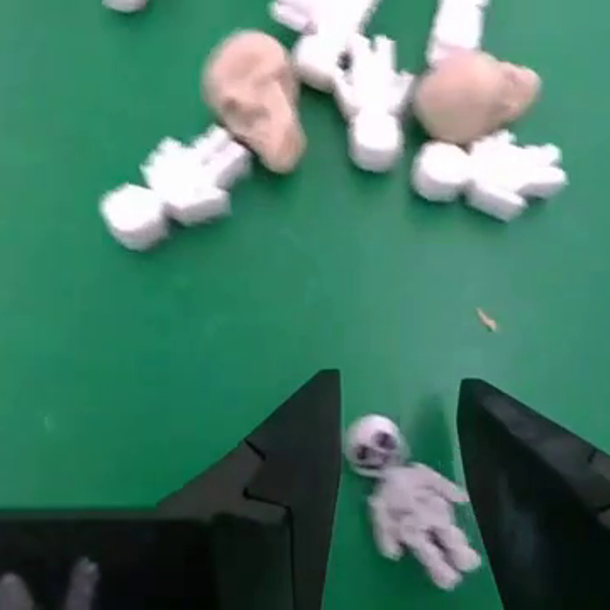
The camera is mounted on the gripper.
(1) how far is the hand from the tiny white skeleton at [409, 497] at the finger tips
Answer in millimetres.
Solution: 19
